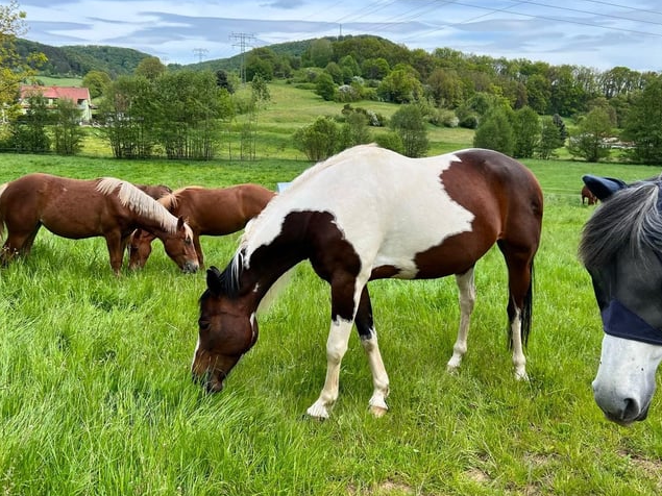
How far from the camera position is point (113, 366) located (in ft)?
10.4

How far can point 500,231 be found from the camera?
12.5 ft

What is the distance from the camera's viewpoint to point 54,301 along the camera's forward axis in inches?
173

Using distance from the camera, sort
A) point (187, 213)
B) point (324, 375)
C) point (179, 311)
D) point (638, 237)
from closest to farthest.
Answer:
1. point (638, 237)
2. point (324, 375)
3. point (179, 311)
4. point (187, 213)

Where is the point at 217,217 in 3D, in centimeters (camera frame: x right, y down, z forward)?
(-202, -56, 821)

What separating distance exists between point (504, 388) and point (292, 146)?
42.4m

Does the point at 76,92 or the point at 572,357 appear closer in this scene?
the point at 572,357

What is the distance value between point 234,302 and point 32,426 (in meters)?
1.33

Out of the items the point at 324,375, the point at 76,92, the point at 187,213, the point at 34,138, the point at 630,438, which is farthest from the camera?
the point at 76,92

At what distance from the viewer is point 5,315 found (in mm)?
3701

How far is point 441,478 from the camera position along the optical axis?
266 centimetres

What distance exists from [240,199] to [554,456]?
6627 mm

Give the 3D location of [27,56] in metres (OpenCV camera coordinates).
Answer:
(-9.59, -6.06, 14.50)

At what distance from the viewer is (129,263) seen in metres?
7.11

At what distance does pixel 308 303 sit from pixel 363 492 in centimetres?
286

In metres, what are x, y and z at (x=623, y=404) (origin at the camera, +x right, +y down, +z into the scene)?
(1.10, 0.59, 1.72)

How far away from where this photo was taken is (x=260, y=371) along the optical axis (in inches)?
148

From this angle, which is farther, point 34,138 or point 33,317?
point 34,138

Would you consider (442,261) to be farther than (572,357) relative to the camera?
No

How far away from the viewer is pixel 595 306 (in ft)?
18.2

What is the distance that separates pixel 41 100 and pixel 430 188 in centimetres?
4409

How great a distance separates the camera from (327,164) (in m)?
3.34

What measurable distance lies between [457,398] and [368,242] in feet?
4.68
